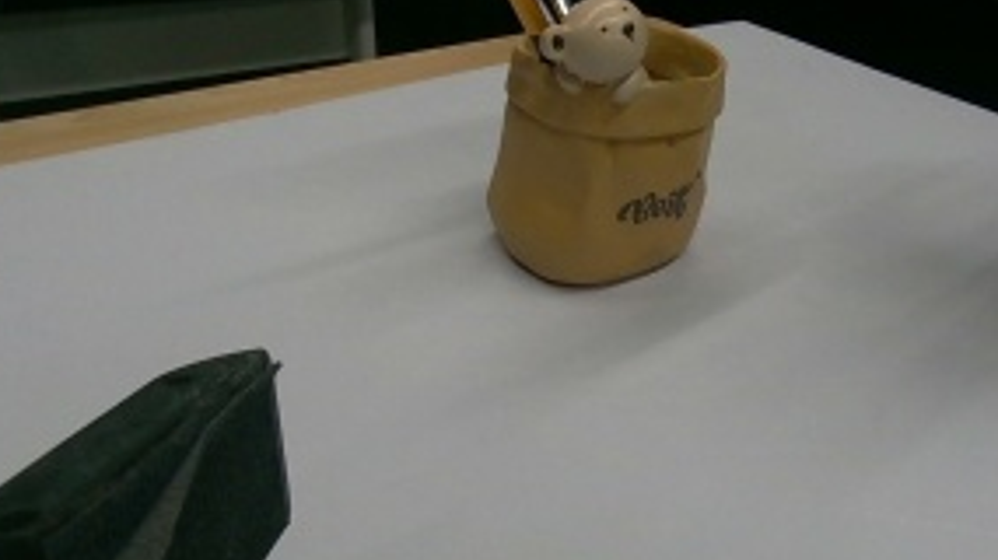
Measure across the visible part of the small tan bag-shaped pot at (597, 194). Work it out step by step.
Actual size ≈ 7.5 cm
Edges: (501, 132), (705, 167)
Size in the image = √((705 - 501)² + (167 - 132)²) = 207 px
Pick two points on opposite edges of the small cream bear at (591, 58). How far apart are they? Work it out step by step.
Actual size ≈ 3.3 cm
Edges: (563, 87), (640, 10)
Size in the image = √((640 - 563)² + (87 - 10)²) = 109 px
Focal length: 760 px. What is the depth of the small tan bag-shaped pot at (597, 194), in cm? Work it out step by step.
Distance = focal length · actual size / size in the image = 760 · 7.5 / 207 = 27.5 cm
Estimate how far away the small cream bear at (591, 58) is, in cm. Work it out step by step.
Distance = focal length · actual size / size in the image = 760 · 3.3 / 109 = 23.0 cm
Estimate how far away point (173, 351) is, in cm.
23.8
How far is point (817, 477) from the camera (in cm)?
22.5
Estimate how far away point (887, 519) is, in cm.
21.5
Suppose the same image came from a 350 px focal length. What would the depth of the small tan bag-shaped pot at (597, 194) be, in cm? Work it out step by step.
Distance = focal length · actual size / size in the image = 350 · 7.5 / 207 = 12.7 cm
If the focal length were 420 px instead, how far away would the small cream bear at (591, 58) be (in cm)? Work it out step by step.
Distance = focal length · actual size / size in the image = 420 · 3.3 / 109 = 12.7 cm
